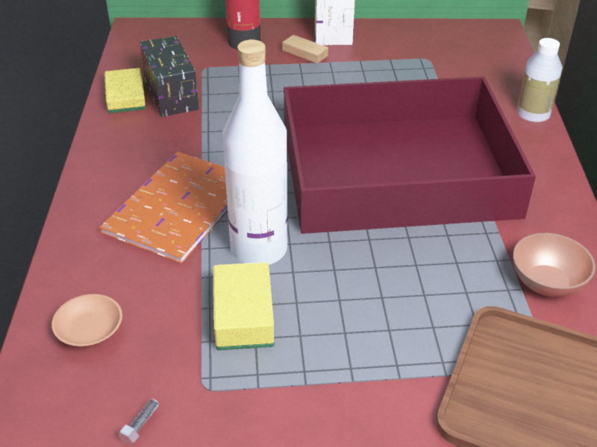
Operator: Farther one, the block @ [305, 48] or the sponge @ [242, 306]? Answer in JSON.
Robot: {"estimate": "block"}
Operator: At what distance from the camera does the bowl @ [553, 264] appear? (Unit: cm) Round it. Answer in JSON.
Robot: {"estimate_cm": 108}
Operator: How far is the bolt @ [138, 422] from me, looking through this camera? (Unit: cm) Round it. Answer in JSON.
Robot: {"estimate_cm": 88}
Operator: Using depth, how far is the block @ [305, 48] from the bowl @ [553, 264]? (Unit: cm) Round it. Answer in JSON.
Robot: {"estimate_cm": 62}
